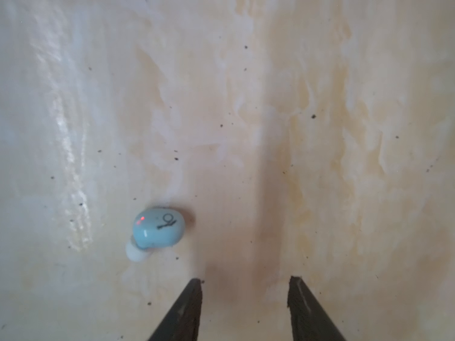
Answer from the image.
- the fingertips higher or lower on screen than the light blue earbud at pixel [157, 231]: lower
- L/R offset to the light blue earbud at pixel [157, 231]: 3.7 cm to the left
